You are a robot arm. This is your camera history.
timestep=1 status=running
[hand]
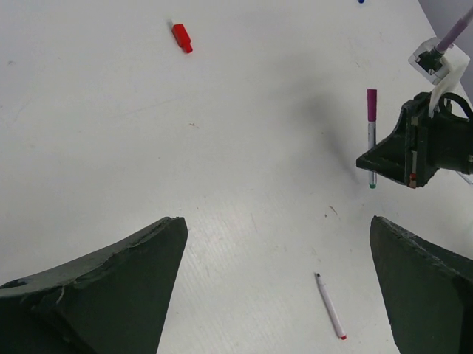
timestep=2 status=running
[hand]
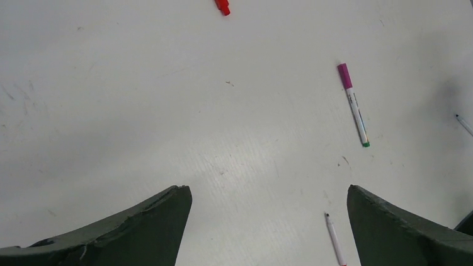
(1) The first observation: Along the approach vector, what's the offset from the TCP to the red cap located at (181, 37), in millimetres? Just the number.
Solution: 289
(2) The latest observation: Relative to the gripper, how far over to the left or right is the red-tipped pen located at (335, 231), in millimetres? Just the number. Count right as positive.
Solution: 100
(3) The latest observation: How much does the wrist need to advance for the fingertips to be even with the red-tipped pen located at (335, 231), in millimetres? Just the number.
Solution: 92
